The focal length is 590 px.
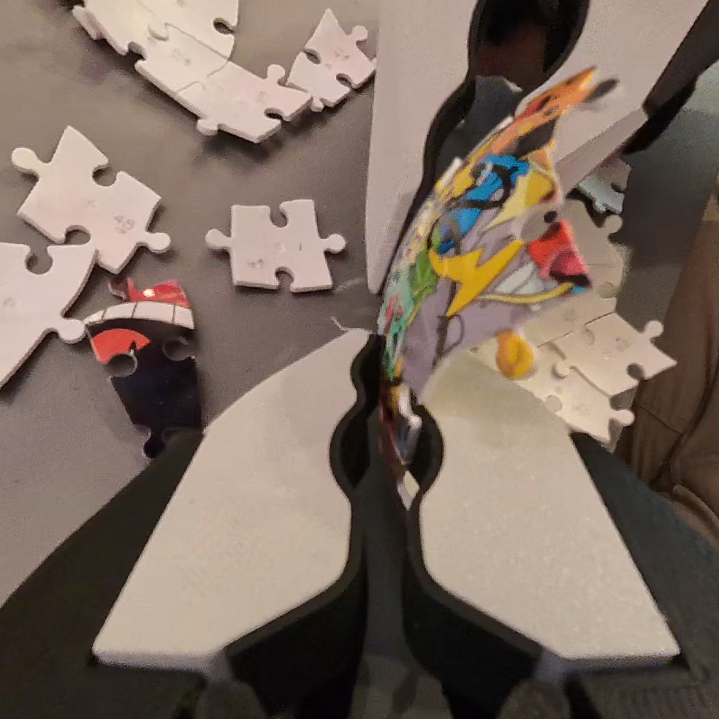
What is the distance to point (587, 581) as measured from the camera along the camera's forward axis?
0.224 feet

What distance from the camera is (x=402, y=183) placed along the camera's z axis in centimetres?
13.0

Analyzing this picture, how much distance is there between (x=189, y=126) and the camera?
175 millimetres

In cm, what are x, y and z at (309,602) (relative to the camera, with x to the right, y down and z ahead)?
(-0.6, 2.8, 6.7)

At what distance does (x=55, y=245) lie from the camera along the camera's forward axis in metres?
0.15

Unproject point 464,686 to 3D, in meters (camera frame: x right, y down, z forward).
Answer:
(0.013, 0.040, 0.070)

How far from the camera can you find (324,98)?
7.65 inches

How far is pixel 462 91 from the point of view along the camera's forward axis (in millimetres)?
127

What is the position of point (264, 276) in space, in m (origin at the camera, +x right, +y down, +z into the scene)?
(-0.025, -0.022, 0.164)

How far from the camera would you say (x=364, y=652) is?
141 millimetres

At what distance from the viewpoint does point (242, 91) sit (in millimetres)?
183

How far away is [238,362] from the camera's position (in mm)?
155
